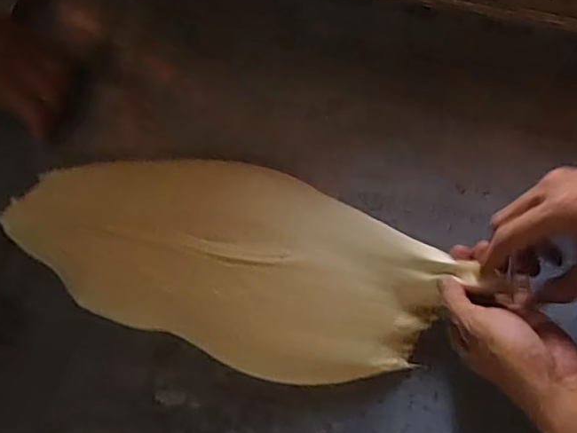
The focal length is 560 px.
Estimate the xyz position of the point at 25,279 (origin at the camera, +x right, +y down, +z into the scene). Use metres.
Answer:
(-0.229, 0.055, 0.564)

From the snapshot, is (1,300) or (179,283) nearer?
(179,283)

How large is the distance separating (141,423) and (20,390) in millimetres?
121

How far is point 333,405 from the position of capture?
0.467m

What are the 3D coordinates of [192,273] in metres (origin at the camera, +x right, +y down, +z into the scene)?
(-0.073, 0.045, 0.483)

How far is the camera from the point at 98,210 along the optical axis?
20.46 inches

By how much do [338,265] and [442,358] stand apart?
0.384ft

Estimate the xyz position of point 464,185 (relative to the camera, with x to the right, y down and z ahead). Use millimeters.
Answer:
(164, -29, 493)

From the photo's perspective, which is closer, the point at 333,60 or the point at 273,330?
the point at 273,330

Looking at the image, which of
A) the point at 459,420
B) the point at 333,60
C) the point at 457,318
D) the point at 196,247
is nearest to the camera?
the point at 457,318

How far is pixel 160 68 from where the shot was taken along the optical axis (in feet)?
1.929

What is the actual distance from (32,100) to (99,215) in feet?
0.442

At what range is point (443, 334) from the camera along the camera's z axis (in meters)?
0.461

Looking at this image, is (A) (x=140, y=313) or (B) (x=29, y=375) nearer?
(A) (x=140, y=313)

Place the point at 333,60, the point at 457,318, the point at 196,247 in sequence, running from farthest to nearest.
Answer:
the point at 333,60
the point at 196,247
the point at 457,318

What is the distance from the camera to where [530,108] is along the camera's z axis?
49.9cm

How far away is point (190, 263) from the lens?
0.486 meters

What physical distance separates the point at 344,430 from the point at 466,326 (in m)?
0.147

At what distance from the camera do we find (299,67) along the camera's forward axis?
55.5 cm

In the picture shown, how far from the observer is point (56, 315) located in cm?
55.3

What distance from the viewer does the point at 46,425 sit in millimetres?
522

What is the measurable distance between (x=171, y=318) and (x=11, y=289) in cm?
17.1

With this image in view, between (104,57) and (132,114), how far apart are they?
0.196ft
